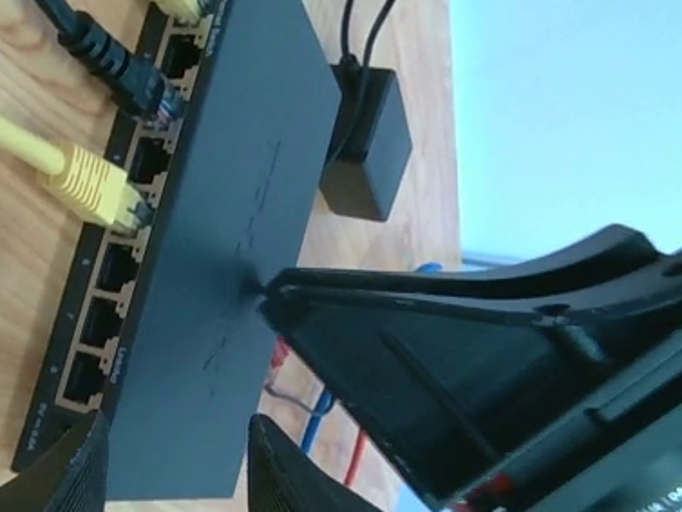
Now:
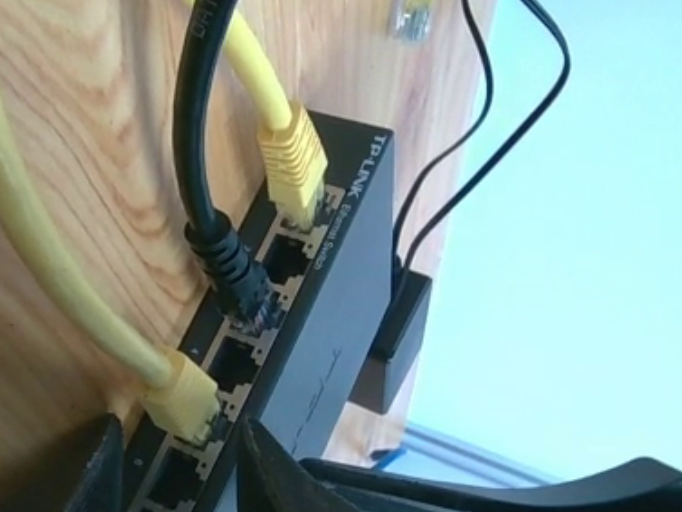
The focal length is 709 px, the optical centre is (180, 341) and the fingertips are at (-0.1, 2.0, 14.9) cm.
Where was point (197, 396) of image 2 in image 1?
[103, 183]
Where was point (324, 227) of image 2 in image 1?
[210, 16]
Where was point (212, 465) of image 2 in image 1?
[144, 250]
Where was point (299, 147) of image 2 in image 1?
out of view
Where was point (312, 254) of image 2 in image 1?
[202, 43]
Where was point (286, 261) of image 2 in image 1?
[184, 57]
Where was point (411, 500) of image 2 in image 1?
[371, 290]
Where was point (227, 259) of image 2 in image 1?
[100, 54]
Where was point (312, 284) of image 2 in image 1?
[206, 71]
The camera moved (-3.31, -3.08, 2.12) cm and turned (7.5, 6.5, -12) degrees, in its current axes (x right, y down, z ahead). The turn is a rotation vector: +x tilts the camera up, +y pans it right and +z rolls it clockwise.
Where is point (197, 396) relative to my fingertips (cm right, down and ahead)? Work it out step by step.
Match in image 1: (103, 183)
Lens distortion: small
Without the rotation = (103, 183) rotated by (-7.5, -6.5, 12) degrees = (48, 255)
Parallax in x = 48 - 197 = -149 px
Pixels from centre = 48 - 180 = -132 px
Depth = (focal length * move right - pixels from centre * move ahead) / parallax = (709 * (-3.31) - (-132) * 2.12) / (-149) = (-2346.79 - (-279.84)) / (-149) = -2066.95 / (-149) = 13.9 cm
Right of the camera = (x - centre x) * depth / focal length = (197 - 180) * 13.9 / 709 = 0.3 cm
Down from the camera = (y - centre y) * depth / focal length = (396 - 341) * 13.9 / 709 = 1.1 cm
From the fingertips = (right, down, depth) - fingertips = (0.3, 1.1, 13.9) - (-0.1, 2.0, 14.9) = (0.4, -0.9, -1.0) cm
Between the fingers? maybe
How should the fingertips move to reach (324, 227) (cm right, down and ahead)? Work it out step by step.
Match in image 1: (210, 16)
Lens distortion: small
Without the rotation = (210, 16) rotated by (-7.5, -6.5, 12) degrees = (185, 127)
Parallax in x = 185 - 324 = -139 px
Pixels from centre = 185 - 180 = 5 px
Depth = (focal length * move right - pixels from centre * move ahead) / parallax = (709 * (-3.31) - 5 * 2.12) / (-139) = (-2346.79 - 10.6) / (-139) = -2357.39 / (-139) = 17.0 cm
Right of the camera = (x - centre x) * depth / focal length = (324 - 180) * 17.0 / 709 = 3.5 cm
Down from the camera = (y - centre y) * depth / focal length = (227 - 341) * 17.0 / 709 = -2.7 cm
From the fingertips = (right, down, depth) - fingertips = (3.5, -2.7, 17.0) - (-0.1, 2.0, 14.9) = (3.6, -4.7, 2.1) cm
Between the fingers? no
